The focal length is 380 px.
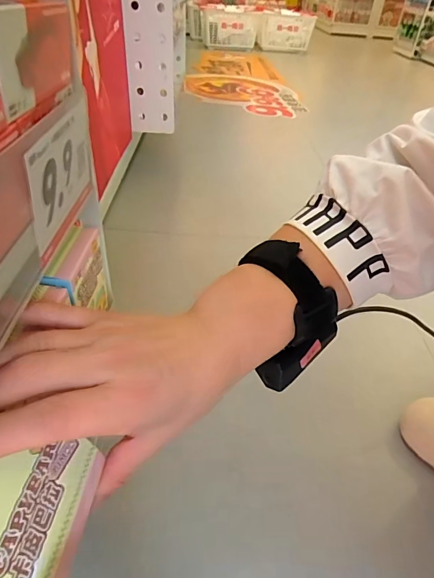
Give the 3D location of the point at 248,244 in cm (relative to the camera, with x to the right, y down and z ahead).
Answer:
(6.6, -9.1, 79.5)

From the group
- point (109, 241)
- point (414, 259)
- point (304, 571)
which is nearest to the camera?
point (414, 259)

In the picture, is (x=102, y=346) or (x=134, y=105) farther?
(x=134, y=105)

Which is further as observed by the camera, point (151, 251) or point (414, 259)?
point (151, 251)

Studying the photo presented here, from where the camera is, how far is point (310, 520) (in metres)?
0.39

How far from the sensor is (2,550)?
0.477 ft

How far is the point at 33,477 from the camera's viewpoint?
166 millimetres

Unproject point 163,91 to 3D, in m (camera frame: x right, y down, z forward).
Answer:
(-0.116, -0.429, 0.833)

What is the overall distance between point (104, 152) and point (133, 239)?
172mm

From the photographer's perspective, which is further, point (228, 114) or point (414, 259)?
point (228, 114)

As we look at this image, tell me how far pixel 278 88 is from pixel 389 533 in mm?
1984

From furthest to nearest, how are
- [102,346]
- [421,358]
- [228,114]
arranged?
[228,114] → [421,358] → [102,346]

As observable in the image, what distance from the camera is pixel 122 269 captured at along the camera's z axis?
29.03 inches

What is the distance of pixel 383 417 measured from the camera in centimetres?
47.8

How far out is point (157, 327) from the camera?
0.724ft

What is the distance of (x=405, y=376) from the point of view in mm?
528

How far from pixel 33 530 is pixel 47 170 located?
6.40 inches

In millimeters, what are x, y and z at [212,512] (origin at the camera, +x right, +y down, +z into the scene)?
(-4, 227, 389)

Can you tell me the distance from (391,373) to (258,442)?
21.1cm

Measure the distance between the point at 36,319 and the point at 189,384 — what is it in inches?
3.43

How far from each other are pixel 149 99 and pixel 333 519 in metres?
0.83

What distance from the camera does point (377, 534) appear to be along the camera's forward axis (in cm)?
38.4

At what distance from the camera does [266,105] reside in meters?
1.69
